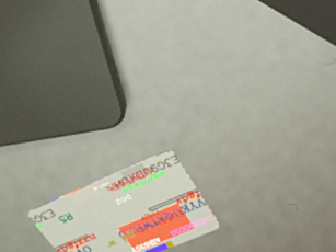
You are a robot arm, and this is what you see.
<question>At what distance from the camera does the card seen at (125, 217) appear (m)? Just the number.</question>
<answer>0.363</answer>
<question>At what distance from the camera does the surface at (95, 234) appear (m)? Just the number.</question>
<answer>0.371</answer>
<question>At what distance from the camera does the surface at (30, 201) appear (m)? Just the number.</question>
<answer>0.363</answer>
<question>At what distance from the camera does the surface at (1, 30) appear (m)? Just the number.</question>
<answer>0.308</answer>
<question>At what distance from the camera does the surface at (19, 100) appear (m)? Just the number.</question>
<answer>0.324</answer>
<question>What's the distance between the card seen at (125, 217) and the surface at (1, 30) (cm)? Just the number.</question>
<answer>11.6</answer>
